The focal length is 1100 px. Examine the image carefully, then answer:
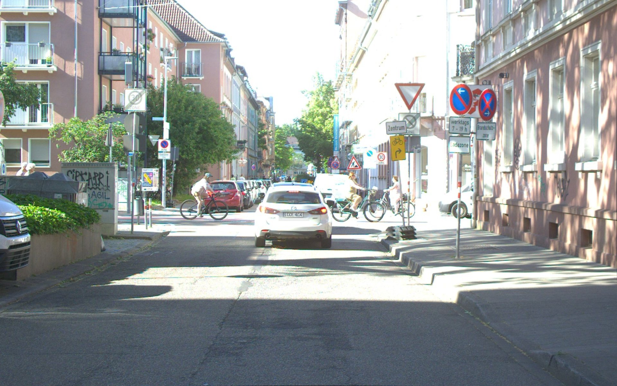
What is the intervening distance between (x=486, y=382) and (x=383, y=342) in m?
2.26

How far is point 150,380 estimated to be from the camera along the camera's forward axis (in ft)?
28.0

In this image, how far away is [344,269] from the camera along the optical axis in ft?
66.3

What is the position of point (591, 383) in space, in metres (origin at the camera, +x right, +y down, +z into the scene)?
(2.09, 1.41, 8.07)

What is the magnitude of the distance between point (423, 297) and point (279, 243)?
10556 mm

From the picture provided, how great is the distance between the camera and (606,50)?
60.1 feet

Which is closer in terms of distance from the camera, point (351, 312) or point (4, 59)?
point (351, 312)

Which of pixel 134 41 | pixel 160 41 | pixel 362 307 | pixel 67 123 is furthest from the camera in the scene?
pixel 160 41

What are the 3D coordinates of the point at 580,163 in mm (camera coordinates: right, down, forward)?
(4995, -457, 20089)

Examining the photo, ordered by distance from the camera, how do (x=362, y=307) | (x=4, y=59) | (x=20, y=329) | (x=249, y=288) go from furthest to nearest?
1. (x=4, y=59)
2. (x=249, y=288)
3. (x=362, y=307)
4. (x=20, y=329)

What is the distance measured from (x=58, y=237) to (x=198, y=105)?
1866 inches

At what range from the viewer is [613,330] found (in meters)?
11.1

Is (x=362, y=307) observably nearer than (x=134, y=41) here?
Yes

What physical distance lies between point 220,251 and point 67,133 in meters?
30.7

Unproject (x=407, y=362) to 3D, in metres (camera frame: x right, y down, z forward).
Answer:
(0.88, 1.50, 9.56)

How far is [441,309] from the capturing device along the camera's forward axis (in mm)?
13862

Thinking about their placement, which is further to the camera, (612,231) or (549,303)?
(612,231)

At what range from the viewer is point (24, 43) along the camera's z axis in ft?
176

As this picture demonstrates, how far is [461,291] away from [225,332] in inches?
181

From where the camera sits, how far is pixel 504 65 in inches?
1075

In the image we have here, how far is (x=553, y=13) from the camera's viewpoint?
879 inches

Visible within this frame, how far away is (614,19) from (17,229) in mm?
9907

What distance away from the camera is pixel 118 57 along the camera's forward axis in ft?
178
